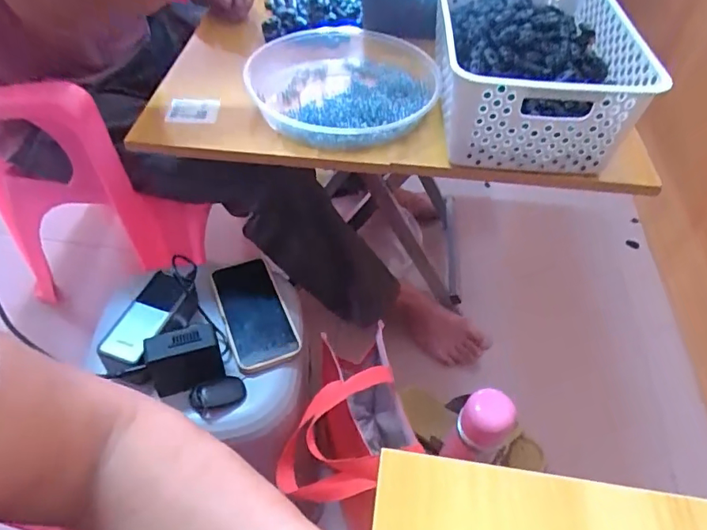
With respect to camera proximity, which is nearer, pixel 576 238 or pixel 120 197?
pixel 120 197

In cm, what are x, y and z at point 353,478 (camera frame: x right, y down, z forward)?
(0.0, 22.3, 53.4)

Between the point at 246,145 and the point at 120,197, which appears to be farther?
the point at 120,197

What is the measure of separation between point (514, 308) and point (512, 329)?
0.188 ft

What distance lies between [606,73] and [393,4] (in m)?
0.290

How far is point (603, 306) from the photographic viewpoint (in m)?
1.257

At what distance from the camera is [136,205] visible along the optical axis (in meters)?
0.738

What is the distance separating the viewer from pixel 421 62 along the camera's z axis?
2.225 feet

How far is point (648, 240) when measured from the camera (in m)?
1.228

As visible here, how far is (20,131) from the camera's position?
0.686m

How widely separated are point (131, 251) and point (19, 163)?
0.337m

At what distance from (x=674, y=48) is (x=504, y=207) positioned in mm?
492

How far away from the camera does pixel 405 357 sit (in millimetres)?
959

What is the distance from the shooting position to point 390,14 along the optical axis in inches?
27.51

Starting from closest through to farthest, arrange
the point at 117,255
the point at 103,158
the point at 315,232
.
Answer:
the point at 103,158, the point at 315,232, the point at 117,255

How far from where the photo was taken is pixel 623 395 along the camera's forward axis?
49.05 inches

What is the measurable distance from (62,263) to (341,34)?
33.78 inches

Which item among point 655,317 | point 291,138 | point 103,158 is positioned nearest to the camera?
point 291,138

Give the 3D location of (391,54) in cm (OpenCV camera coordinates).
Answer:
(5.2, -29.2, 71.0)

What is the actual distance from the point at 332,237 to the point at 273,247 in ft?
0.313

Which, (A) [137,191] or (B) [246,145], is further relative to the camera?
(A) [137,191]

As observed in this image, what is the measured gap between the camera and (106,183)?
715mm

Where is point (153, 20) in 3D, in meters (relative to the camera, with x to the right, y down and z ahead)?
(-0.340, -0.417, 0.872)
